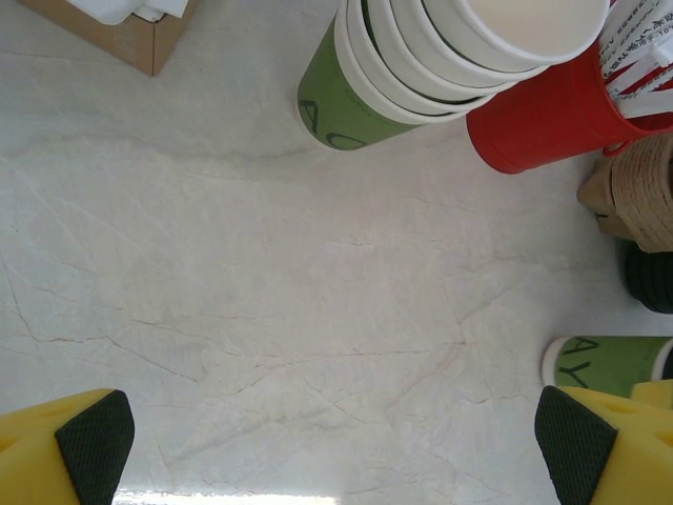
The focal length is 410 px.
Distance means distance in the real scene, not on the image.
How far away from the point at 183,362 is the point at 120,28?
0.190 metres

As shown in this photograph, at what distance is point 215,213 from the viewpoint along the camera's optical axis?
266 millimetres

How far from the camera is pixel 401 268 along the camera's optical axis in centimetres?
32.0

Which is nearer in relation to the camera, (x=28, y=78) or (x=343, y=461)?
(x=28, y=78)

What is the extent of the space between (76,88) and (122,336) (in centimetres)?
14.6

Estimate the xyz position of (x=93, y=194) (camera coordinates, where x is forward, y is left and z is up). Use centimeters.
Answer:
(23.8, 13.8, 3.5)

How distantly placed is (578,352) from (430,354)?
13.4 cm

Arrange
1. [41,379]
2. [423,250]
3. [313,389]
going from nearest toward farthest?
[41,379] → [313,389] → [423,250]

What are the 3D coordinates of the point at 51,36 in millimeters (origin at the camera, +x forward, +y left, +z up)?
(233, 160, 124)

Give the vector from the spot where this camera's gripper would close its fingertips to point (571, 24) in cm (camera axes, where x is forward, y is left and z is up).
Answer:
(6.7, -9.3, 12.5)

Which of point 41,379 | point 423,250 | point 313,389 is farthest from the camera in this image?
point 423,250

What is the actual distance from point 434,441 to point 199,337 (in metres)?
0.202

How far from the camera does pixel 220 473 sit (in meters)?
0.260

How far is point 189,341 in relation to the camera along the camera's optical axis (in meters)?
0.256

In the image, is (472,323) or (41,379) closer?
(41,379)

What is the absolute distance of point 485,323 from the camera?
1.151 feet

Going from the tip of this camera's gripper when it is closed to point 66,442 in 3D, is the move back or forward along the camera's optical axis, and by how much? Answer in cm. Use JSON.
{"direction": "back", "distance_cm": 2.1}

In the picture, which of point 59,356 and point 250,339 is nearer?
point 59,356

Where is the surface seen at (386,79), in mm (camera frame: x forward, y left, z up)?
(180, -24, 76)

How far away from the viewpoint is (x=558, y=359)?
0.362 meters

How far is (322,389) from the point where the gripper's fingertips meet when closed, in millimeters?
206

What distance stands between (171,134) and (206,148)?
2.2 centimetres

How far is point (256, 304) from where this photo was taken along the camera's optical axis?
274 millimetres

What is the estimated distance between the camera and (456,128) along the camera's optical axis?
0.347m

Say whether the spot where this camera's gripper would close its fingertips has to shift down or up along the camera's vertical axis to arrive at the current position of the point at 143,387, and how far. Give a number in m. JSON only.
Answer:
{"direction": "down", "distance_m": 0.045}

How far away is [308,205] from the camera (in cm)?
29.1

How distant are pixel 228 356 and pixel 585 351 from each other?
290mm
